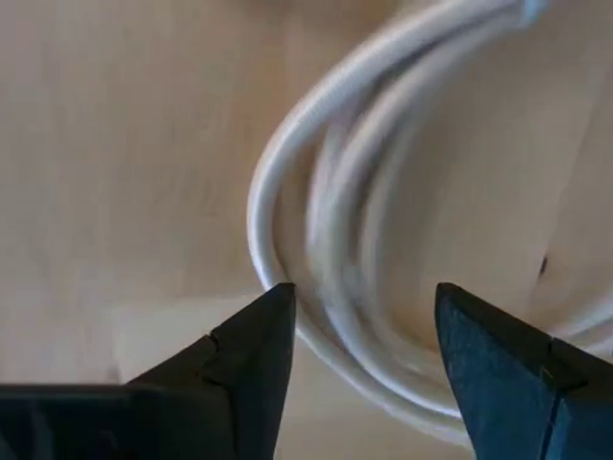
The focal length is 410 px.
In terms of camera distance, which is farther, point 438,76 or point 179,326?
point 179,326

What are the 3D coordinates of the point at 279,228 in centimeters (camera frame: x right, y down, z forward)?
(-0.7, 0.0, 11.4)

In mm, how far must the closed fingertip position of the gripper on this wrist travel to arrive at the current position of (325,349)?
27

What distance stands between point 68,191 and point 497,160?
0.117 metres

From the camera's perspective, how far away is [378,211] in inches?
4.57

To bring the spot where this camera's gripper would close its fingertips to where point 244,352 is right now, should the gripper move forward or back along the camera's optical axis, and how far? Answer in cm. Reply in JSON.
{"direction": "back", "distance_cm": 4.1}

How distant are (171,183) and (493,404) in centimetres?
8.6

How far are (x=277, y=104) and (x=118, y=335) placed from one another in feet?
0.255

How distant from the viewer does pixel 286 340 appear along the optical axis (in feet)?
0.307

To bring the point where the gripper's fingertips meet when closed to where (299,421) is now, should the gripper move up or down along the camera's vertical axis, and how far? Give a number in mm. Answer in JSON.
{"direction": "down", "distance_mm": 52}

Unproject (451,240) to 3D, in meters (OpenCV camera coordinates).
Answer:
(0.047, 0.004, 0.131)

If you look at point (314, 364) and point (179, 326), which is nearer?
point (179, 326)

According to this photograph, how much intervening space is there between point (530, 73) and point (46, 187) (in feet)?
0.422

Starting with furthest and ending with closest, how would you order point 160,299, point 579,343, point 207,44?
point 579,343 → point 160,299 → point 207,44

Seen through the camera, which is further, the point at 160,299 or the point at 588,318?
the point at 588,318

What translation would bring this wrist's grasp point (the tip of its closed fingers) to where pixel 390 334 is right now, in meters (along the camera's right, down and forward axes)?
(0.012, 0.014, 0.024)

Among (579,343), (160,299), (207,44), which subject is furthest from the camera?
(579,343)

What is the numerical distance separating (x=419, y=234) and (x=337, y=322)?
0.037m

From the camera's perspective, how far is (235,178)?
108mm

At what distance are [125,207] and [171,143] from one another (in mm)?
20

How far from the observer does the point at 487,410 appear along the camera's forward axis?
0.238ft

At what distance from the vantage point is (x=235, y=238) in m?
0.115

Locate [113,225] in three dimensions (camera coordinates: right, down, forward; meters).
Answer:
(-0.048, -0.001, 0.105)

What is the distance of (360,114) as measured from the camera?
0.328 ft

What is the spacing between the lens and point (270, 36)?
95mm

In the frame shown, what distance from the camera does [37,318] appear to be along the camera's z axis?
0.111 meters

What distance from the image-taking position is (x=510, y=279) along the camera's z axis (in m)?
0.142
